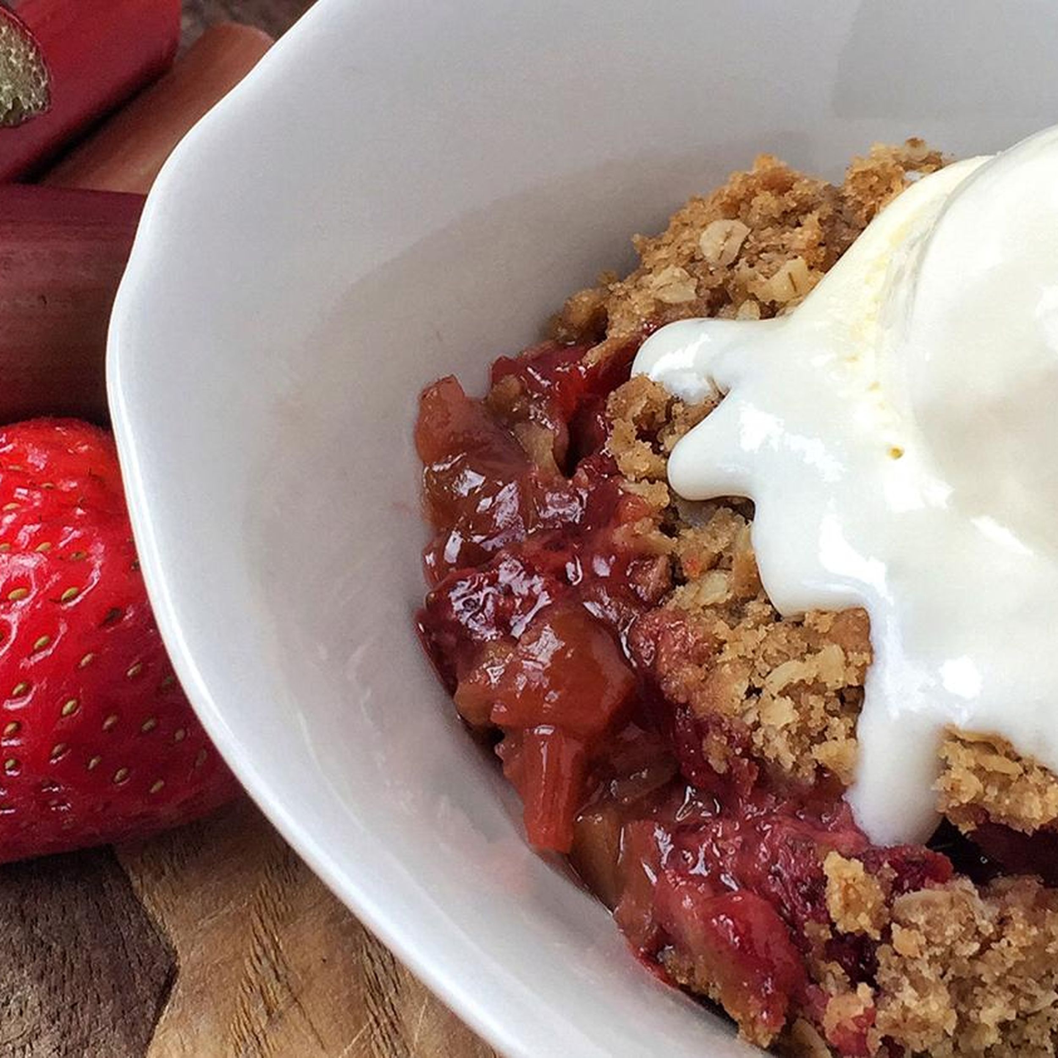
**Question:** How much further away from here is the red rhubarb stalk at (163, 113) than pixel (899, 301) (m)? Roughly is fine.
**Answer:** 0.08

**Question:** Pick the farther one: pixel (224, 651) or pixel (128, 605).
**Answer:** pixel (128, 605)

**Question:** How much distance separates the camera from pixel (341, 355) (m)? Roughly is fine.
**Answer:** 0.21

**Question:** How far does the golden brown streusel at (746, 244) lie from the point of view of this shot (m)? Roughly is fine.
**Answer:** 0.22

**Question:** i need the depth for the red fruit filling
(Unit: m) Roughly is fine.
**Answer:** 0.19

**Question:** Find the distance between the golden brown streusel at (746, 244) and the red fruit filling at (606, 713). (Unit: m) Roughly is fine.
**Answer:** 0.05

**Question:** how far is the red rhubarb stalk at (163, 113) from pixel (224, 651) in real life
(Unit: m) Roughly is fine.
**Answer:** 0.12

